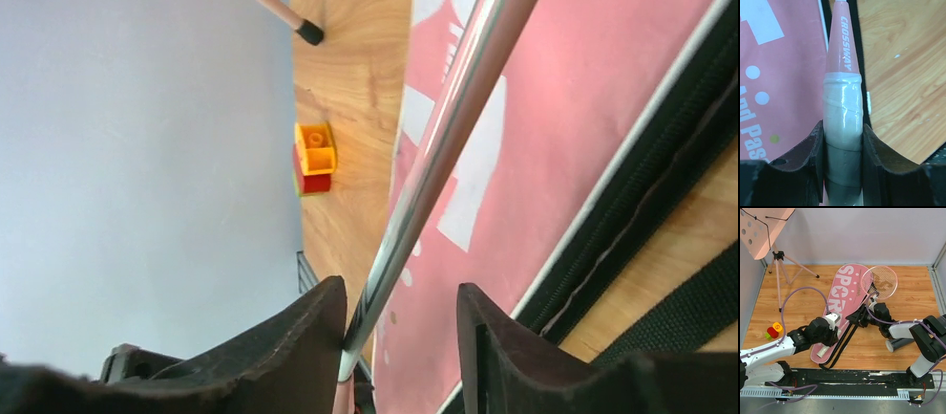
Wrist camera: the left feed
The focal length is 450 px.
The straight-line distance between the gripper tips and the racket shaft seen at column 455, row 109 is 0.08 m.
